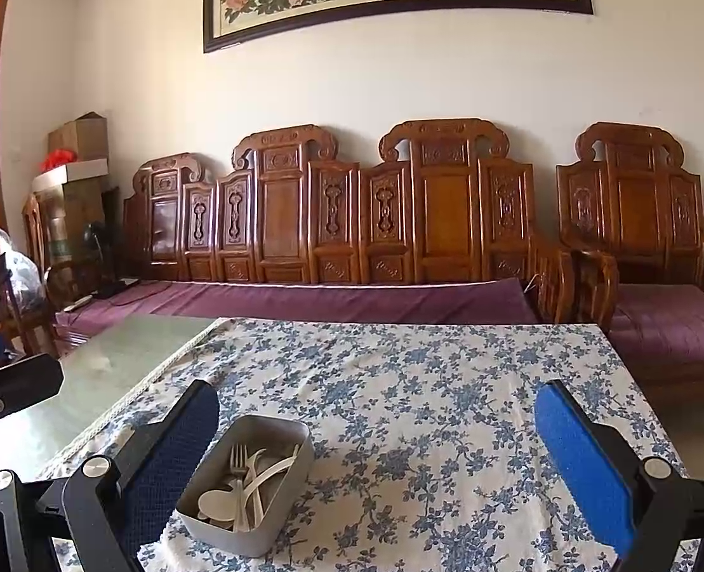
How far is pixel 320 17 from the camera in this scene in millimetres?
1411

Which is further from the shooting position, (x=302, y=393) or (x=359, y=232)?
(x=359, y=232)

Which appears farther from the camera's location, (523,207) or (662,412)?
(523,207)

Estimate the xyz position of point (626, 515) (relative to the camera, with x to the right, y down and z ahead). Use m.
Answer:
(0.051, 0.045, 0.051)

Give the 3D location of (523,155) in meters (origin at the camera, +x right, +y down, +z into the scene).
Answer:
(0.678, -0.521, 1.392)

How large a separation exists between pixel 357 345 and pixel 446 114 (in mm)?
1065

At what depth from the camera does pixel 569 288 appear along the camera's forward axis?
0.86 m

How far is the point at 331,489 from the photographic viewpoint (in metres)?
0.47

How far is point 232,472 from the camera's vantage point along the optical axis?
0.49m

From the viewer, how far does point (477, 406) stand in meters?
0.60

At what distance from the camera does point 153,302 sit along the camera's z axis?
1.56m

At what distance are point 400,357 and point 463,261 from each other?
800 millimetres

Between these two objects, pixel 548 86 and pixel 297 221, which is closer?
pixel 548 86

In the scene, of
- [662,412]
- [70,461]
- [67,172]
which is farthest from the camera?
[67,172]

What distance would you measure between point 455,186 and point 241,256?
0.99 meters

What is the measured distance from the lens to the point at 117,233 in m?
1.96

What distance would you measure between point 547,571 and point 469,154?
1.41 metres

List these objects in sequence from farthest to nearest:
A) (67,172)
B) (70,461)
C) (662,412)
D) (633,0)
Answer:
1. (67,172)
2. (633,0)
3. (662,412)
4. (70,461)

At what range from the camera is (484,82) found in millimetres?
1344

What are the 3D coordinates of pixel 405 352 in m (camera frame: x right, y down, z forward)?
(0.111, 0.138, 0.802)

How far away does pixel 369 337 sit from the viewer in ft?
2.89

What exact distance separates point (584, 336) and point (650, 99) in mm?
1204

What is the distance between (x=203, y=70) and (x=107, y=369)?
60.39 inches
